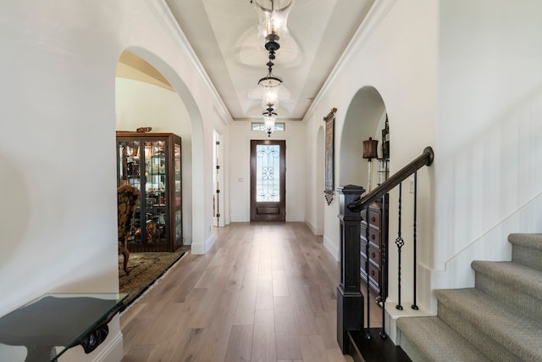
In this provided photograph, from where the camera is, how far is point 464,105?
1.62 metres

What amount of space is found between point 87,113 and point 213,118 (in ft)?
12.1

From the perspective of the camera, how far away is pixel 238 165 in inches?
273

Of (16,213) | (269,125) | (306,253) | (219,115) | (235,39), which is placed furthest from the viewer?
(219,115)

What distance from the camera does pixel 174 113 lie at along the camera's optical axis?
4617 mm

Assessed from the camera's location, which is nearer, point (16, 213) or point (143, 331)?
point (16, 213)

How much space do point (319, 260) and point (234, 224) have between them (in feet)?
11.2

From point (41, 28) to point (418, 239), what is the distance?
2.57m

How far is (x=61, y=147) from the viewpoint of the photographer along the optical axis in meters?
1.29

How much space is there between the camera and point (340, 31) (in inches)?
110

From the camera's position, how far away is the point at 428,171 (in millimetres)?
1689

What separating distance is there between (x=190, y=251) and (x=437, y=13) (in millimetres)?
4333

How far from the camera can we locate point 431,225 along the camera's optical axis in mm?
1664

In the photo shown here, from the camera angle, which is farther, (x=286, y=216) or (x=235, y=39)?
(x=286, y=216)

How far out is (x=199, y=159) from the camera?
13.3 feet

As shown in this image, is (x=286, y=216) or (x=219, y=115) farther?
(x=286, y=216)

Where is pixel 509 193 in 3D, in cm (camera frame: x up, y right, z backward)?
(-9, 161, -164)

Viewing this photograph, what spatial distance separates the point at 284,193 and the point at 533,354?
602 cm

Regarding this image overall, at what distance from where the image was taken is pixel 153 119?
4.62 meters

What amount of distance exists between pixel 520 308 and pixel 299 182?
5.73m

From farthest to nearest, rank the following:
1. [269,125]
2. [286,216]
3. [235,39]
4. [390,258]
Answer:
[286,216] > [269,125] > [235,39] > [390,258]

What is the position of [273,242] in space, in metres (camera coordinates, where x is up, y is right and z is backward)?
(-1.21, 0.04, -4.76)

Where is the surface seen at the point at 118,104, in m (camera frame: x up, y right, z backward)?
(1.43, -2.88, -4.57)
